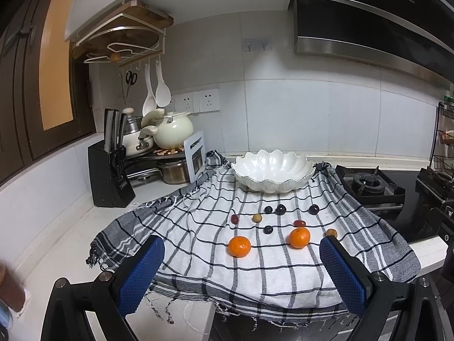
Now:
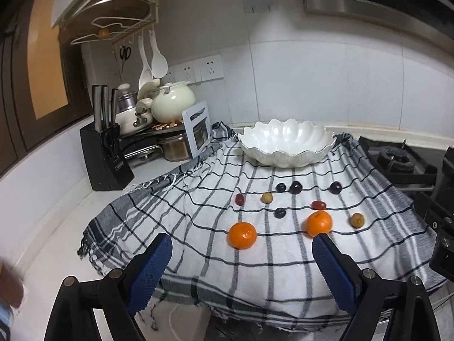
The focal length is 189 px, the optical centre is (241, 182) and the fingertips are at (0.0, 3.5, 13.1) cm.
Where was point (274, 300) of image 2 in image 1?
[267, 294]
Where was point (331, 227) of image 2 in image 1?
[310, 240]
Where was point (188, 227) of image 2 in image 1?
[193, 241]
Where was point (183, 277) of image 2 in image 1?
[194, 278]
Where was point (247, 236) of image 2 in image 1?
[244, 246]
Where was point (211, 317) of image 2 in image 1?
[215, 315]
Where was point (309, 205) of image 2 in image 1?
[292, 223]
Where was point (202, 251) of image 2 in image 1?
[206, 260]
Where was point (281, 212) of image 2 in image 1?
[269, 229]
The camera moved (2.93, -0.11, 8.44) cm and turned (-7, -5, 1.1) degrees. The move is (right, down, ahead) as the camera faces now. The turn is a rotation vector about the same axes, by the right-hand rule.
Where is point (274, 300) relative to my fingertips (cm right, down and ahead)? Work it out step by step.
Same point in image 1: (267, 294)
Lens distortion: large, but it mostly cancels out here
Without the rotation = (267, 294) rotated by (7, 5, -1.1) degrees = (284, 266)
Shift in y = 266 - 300 = -34 px
Pixels from centre = 266 - 182 = 84 px
Depth = (focal length * move down - pixels from centre * move ahead) / shift = (189 * (-0.11) - 84 * 8.44) / (-34) = (-20.79 - 708.96) / (-34) = -729.75 / (-34) = 21.5 cm
Right of the camera ~ 4.4 cm
Down from the camera ~ 15.8 cm
From the fingertips = (right, down, depth) - fingertips = (4.4, 15.8, 21.5) - (0.0, 3.5, 13.1) = (4.4, 12.3, 8.4) cm
Is that point where the fingertips would close? no
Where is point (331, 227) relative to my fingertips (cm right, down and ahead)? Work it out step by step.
Same point in image 1: (310, 240)
Lens distortion: too large to triangulate
Estimated depth ~ 27.6 cm
Right of the camera ~ 14.7 cm
Down from the camera ~ 7.3 cm
From the fingertips = (right, down, depth) - fingertips = (14.7, 7.3, 27.6) - (0.0, 3.5, 13.1) = (14.7, 3.8, 14.5) cm
Is that point where the fingertips would close? no
